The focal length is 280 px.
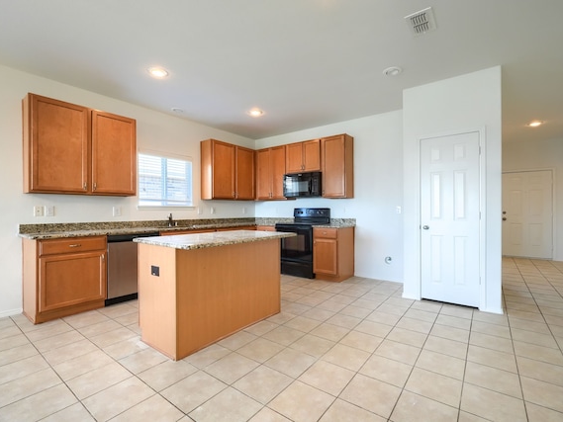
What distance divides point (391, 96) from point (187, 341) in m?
3.67

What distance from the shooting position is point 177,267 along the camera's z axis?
2.10 meters

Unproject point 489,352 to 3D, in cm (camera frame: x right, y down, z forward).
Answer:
(164, 112, 210)

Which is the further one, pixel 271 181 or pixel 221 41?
pixel 271 181

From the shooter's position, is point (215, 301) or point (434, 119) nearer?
point (215, 301)

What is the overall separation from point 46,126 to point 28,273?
156 cm

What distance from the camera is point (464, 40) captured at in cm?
238

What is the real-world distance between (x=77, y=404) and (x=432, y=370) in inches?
89.1

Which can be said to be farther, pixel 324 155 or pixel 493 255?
pixel 324 155

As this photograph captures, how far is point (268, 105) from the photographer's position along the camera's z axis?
3.97 m

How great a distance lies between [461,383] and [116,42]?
3.79m

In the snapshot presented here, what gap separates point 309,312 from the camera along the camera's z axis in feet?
9.89

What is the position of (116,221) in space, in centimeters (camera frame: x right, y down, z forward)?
(-226, 15, 390)

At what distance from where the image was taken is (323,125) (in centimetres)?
494

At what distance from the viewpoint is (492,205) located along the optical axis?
2.89 meters

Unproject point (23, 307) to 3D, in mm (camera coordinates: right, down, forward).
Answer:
(-2810, 1058, 3158)

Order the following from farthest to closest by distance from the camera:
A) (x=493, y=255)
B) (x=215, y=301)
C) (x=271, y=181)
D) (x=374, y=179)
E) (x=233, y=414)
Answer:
(x=271, y=181) > (x=374, y=179) > (x=493, y=255) > (x=215, y=301) > (x=233, y=414)

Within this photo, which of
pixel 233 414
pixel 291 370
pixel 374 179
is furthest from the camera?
pixel 374 179

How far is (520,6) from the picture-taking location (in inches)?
77.3

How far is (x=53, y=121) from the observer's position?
3.12m

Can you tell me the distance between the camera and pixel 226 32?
7.78 feet

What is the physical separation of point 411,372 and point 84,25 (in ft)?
12.0

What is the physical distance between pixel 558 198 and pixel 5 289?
924 cm
